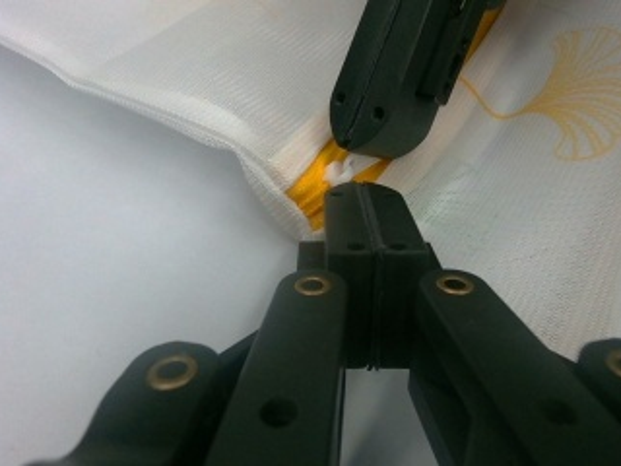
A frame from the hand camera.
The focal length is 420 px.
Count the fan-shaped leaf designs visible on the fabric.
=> There is one fan-shaped leaf design visible.
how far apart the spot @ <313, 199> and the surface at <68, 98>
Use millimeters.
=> I'd say 96 mm.
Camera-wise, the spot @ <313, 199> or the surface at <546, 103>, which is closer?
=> Pretty sure it's the spot @ <313, 199>.
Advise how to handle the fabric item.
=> Grip the edge gently, avoid snagging it.
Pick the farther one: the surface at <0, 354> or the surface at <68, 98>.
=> The surface at <68, 98>.
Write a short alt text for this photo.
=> Dark gripper parts at the edge of a pale fabric item with yellow details, lying on a white surface.
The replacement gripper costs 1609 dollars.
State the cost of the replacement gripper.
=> The replacement gripper costs 1609 dollars.
